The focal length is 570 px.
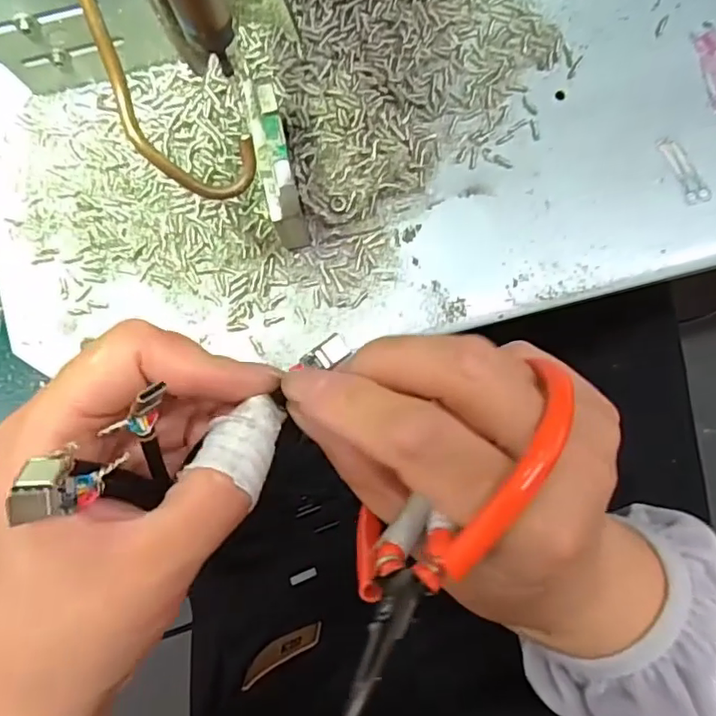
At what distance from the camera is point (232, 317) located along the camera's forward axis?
0.743ft

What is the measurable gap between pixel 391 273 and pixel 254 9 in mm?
103

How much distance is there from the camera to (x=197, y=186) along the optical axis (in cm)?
15.9

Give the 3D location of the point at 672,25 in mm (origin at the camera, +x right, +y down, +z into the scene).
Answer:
(129, -137, 236)

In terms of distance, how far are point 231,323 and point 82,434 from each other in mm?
90

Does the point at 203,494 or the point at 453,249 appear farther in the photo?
the point at 453,249

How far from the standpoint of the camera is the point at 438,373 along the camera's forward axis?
14.4cm

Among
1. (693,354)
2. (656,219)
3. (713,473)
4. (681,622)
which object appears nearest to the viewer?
(681,622)

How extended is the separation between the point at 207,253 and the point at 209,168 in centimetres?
3.3

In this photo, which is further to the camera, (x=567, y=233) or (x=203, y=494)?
(x=567, y=233)

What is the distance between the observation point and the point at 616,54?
23.5 cm

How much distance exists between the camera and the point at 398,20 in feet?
0.765

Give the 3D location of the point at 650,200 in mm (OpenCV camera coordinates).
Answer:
(118, -64, 231)

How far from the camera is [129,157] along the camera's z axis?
23.1cm

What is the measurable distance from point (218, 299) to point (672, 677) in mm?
210

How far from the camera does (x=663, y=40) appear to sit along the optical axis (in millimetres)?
235

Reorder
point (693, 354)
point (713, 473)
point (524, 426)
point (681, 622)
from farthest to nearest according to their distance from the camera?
point (693, 354), point (713, 473), point (681, 622), point (524, 426)

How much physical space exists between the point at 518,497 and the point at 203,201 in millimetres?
168

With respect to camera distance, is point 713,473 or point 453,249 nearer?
point 453,249

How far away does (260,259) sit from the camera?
0.748 feet

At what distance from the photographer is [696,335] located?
1.102 m

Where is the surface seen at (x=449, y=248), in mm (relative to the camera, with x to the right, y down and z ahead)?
(37, -44, 230)

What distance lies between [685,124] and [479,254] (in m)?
0.100
